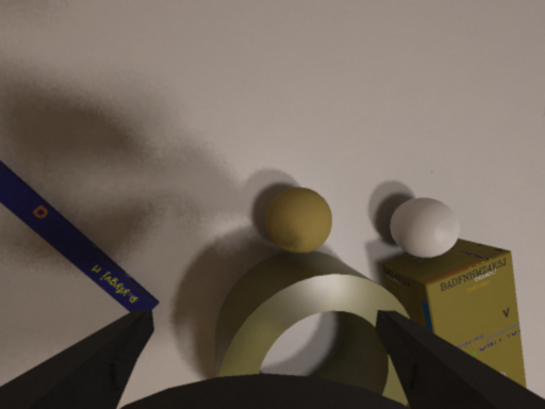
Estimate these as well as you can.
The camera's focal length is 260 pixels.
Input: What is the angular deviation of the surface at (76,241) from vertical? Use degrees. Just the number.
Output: 89
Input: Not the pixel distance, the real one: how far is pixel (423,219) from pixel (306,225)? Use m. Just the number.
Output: 0.08
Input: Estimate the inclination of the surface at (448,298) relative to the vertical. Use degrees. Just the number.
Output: 90
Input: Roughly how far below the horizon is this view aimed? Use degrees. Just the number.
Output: 76
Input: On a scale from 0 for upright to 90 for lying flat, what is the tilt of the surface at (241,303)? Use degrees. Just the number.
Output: 0
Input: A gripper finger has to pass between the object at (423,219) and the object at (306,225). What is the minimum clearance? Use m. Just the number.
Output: 0.05
